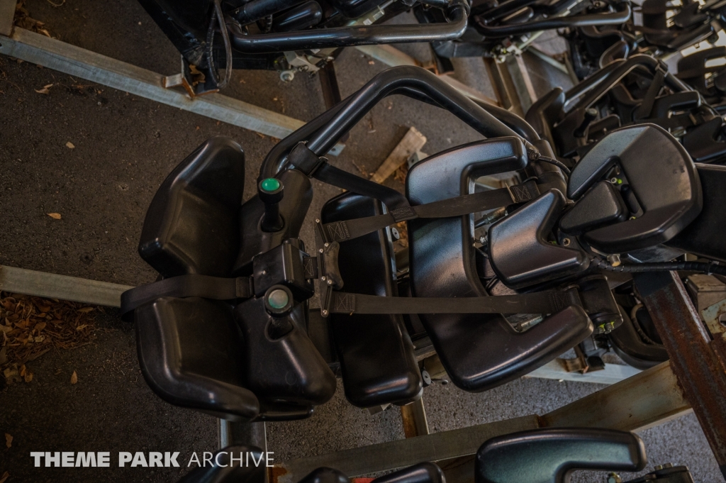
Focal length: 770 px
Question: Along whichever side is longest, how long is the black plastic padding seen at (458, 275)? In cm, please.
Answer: about 44.3cm

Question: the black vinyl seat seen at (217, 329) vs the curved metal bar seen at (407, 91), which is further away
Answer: the curved metal bar

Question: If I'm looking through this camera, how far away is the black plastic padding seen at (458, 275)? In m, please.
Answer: about 1.444m

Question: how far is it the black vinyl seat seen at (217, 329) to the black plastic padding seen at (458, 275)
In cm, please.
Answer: about 45.4cm

